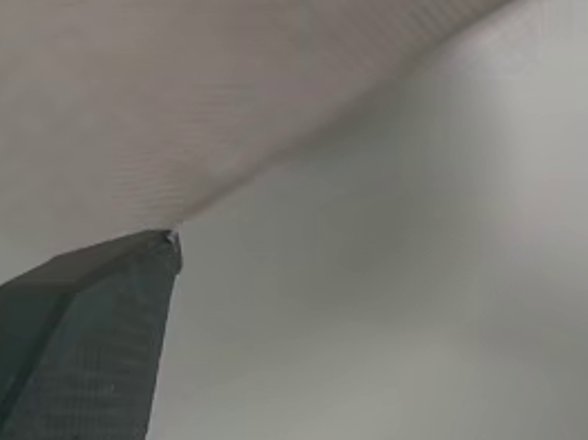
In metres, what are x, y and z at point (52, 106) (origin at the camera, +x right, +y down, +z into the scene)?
(-0.040, -0.019, 0.153)

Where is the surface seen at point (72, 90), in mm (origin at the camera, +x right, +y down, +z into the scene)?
(-37, -22, 152)

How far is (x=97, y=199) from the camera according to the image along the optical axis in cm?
14.7

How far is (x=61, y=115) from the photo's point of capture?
0.500 feet

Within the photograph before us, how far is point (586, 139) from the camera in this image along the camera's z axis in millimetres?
215

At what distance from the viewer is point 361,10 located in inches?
5.53

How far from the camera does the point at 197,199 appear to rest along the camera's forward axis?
0.139 metres

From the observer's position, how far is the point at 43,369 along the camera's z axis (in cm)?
7.1

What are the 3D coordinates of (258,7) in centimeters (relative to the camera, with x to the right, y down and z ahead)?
(-0.6, -3.5, 14.6)

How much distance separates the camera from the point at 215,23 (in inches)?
5.80

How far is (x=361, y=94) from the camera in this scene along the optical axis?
0.136 metres

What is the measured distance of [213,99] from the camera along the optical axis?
14.3 cm
